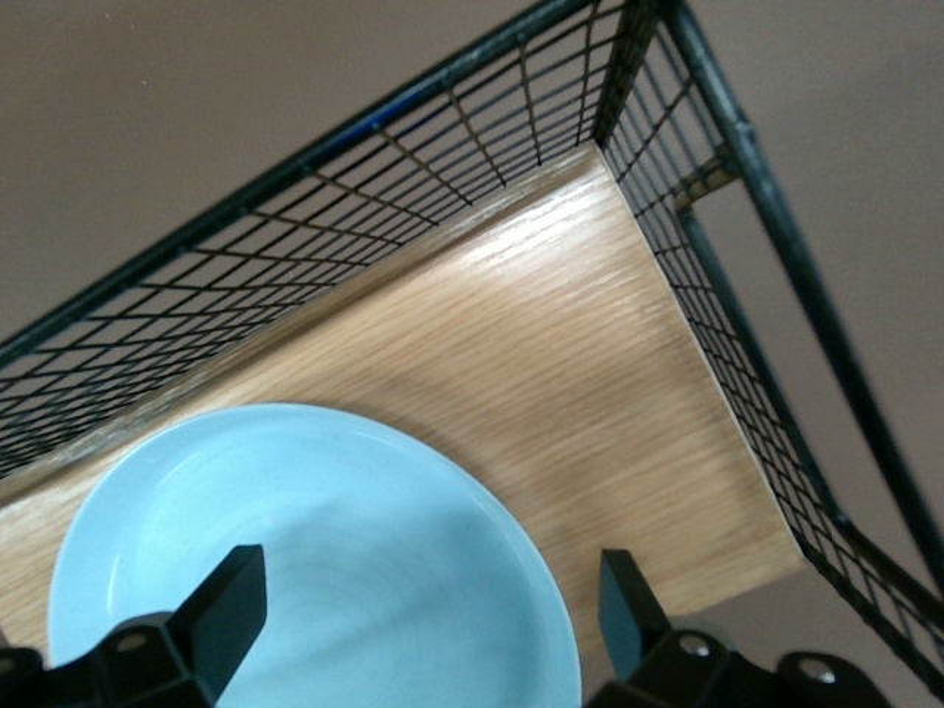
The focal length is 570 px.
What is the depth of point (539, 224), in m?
0.178
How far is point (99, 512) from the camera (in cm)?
19.5
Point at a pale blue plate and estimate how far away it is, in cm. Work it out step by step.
Position in the image: (415, 598)
Opposite edges: (59, 556), (539, 556)
Span in the image = 539 - 59 = 480 px
Actual span ~ 16.4 cm
Distance = focal length * actual span / span in the image = 570 * 16.4 / 480 = 19.5 cm
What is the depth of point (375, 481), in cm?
18.9
